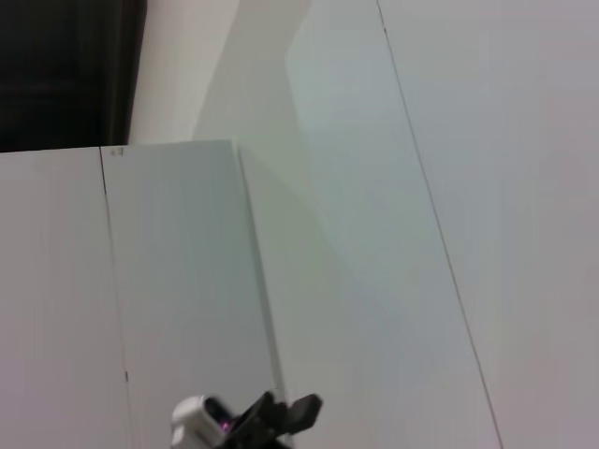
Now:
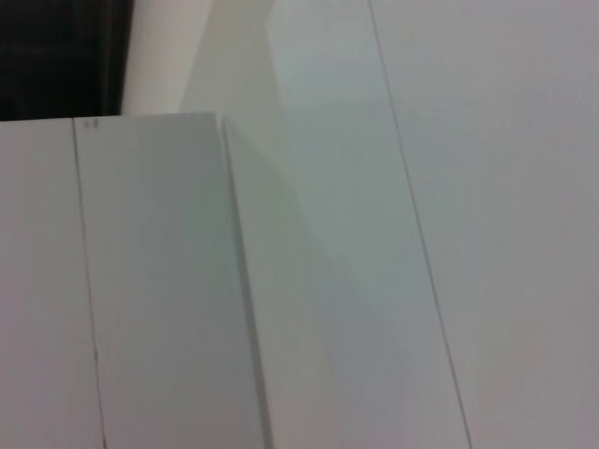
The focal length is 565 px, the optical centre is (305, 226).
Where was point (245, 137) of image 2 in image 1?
[264, 160]
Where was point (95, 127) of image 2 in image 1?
[121, 154]
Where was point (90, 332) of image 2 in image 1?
[117, 345]
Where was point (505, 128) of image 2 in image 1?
[510, 137]
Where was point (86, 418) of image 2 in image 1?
[114, 427]
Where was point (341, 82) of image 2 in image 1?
[359, 106]
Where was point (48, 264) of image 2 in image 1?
[77, 281]
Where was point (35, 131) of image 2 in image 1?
[64, 158]
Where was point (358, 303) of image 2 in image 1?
[379, 301]
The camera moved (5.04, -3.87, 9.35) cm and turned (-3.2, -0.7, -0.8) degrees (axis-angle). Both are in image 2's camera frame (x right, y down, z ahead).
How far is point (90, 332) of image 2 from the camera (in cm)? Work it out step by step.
Same point in image 1: (117, 345)
Lens distortion: small
With the camera's turn undone = (117, 345) rotated by (3.2, 0.7, 0.8) degrees = (125, 309)
Shift in x = 125 - 90 = 35 px
Pixels from centre = 125 - 305 = -180 px
Depth = (focal length * move right - pixels from centre * move ahead) / shift = (565 * 5.04 - (-180) * 9.35) / 35 = (2847.6 - (-1683)) / 35 = 4530.6 / 35 = 129.4 cm
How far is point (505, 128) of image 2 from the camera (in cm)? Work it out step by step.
Same point in image 1: (510, 137)
Lens distortion: small
With the camera's turn undone = (510, 137) rotated by (3.2, 0.7, 0.8) degrees = (521, 107)
Shift in y = 107 - 128 = -21 px
Pixels from centre = 107 - 226 = -119 px
Depth = (focal length * move down - pixels from centre * move ahead) / shift = (565 * (-3.87) - (-119) * 9.35) / (-21) = (-2186.55 - (-1112.65)) / (-21) = -1073.9 / (-21) = 51.1 cm
